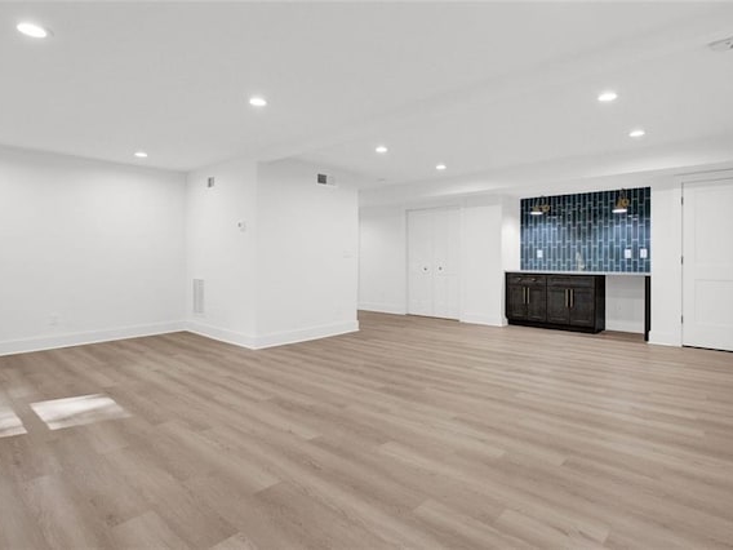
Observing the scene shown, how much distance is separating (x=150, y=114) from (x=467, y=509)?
14.0ft

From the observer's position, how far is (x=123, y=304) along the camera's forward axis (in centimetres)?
647

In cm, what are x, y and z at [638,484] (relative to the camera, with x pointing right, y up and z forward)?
(138, -106, 215)

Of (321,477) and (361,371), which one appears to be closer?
(321,477)

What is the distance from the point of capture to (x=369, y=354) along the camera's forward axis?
5269 mm

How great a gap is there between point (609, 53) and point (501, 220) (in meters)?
4.76

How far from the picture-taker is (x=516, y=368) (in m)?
4.50

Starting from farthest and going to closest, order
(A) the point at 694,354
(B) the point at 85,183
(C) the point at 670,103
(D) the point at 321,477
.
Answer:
(B) the point at 85,183 > (A) the point at 694,354 > (C) the point at 670,103 > (D) the point at 321,477

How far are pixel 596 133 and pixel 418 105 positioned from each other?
7.34 ft

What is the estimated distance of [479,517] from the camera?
6.27 feet

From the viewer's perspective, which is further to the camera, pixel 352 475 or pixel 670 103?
pixel 670 103

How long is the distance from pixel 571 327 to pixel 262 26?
6214 millimetres

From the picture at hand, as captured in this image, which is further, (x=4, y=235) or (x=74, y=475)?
(x=4, y=235)

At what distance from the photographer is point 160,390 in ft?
12.8

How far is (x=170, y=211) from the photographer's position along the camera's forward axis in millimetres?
6929

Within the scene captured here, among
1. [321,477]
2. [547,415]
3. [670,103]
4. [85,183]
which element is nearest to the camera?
[321,477]

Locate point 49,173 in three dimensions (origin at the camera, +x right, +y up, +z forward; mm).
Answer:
(-4096, 1314, 5825)

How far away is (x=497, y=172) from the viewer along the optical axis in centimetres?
675

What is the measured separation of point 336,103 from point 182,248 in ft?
14.1

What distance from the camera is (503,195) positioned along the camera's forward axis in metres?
7.48

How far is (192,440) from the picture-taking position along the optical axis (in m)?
2.81

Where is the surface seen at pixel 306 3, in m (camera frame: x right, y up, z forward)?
(-0.32, 1.48, 2.39)

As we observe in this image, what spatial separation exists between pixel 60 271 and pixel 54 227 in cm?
58
